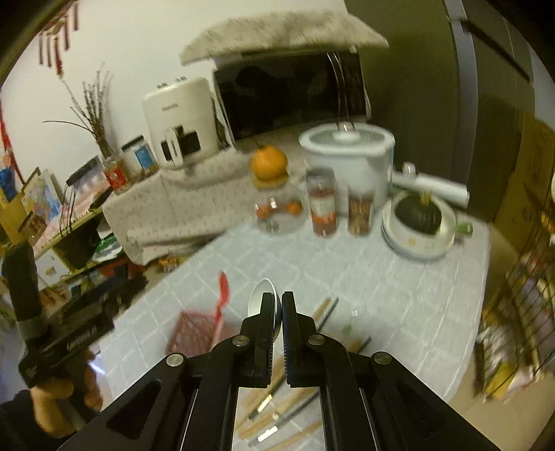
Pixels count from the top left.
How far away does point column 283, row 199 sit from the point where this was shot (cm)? I'd say 47.2 centimetres.
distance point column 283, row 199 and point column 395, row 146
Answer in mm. Best guess: 621 millimetres.
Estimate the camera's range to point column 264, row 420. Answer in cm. Somewhere near 22.5 centimetres.
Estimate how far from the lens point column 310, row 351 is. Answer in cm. About 7.1 centimetres.
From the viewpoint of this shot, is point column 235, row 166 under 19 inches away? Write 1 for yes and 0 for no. 0
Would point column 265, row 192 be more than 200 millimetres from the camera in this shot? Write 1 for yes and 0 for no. 1
